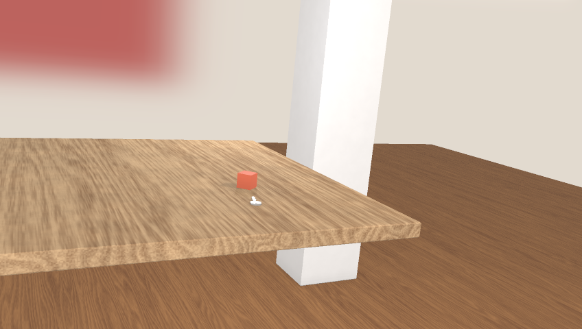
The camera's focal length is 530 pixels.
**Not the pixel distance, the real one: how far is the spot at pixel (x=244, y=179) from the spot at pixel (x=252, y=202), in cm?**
10.7 cm

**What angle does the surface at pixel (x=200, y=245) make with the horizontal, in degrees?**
90 degrees

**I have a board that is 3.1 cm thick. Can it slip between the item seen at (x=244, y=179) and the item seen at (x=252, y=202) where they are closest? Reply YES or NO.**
YES

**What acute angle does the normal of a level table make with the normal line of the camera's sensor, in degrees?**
78 degrees

